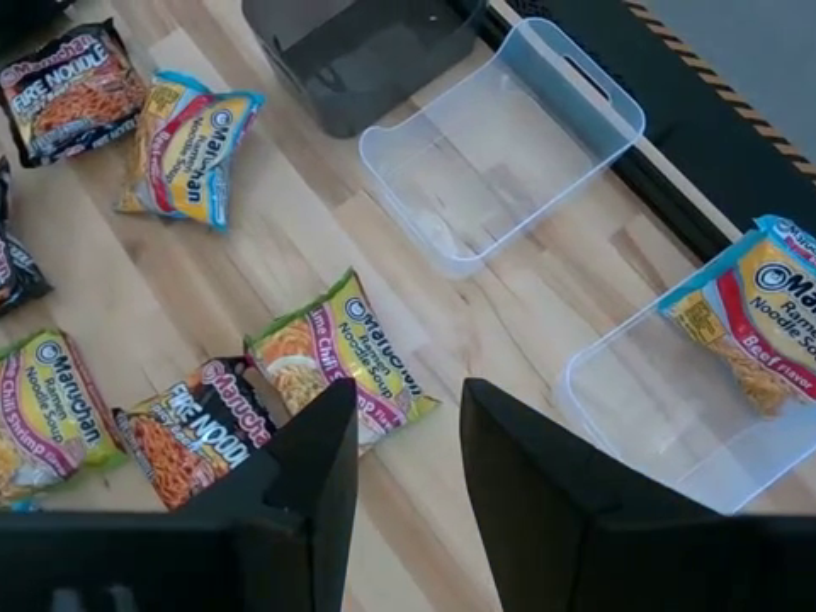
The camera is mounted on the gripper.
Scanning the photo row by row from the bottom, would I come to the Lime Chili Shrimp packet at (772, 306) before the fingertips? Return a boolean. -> false
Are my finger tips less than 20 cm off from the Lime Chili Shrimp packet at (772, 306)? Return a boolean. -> false
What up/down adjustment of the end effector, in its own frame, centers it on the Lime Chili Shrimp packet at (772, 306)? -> 7.7 cm down
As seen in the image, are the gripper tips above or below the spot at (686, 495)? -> above
